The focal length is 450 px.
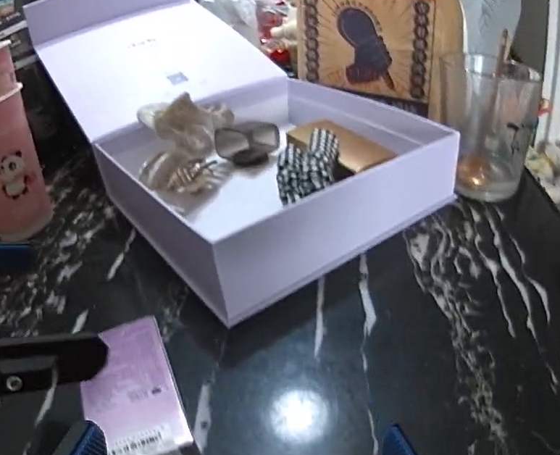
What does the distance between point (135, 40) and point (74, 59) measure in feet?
0.247

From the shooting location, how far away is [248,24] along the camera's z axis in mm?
609

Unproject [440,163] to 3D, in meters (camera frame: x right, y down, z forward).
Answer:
(0.122, -0.052, 0.324)

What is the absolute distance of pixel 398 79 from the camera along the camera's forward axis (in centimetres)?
40.9

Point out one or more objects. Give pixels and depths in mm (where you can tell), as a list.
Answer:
- glass [488,135]
- brown paper bag [369,11]: 393 mm

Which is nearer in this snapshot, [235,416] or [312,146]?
[235,416]

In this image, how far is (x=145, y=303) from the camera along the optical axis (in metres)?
0.281

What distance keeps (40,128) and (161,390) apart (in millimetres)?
451

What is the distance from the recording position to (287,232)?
0.255m

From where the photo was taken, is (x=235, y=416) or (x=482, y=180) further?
(x=482, y=180)

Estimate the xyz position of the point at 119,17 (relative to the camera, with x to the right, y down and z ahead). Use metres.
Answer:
(-0.199, -0.284, 0.513)

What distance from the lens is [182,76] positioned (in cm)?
44.7

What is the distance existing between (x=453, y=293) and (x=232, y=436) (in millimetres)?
161

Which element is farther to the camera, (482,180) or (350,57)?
(350,57)

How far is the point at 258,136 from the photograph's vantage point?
0.403m

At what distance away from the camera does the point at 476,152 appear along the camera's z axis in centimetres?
33.1

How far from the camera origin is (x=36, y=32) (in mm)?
457

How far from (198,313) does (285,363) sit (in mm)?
68
